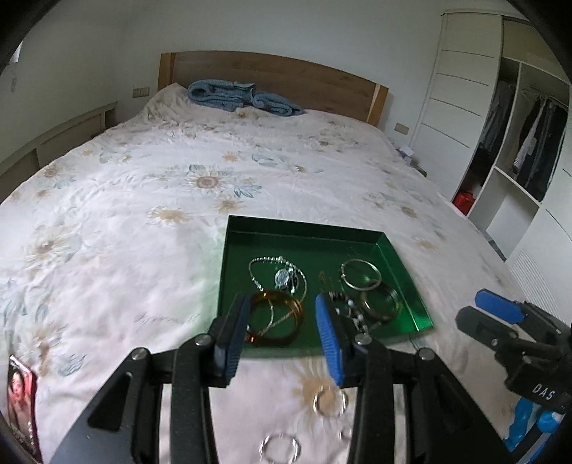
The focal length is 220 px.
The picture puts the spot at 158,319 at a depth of 222 mm.
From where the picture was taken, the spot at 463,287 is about 372 mm away.
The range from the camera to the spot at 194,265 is 297 mm.
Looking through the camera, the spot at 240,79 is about 1287 mm away.
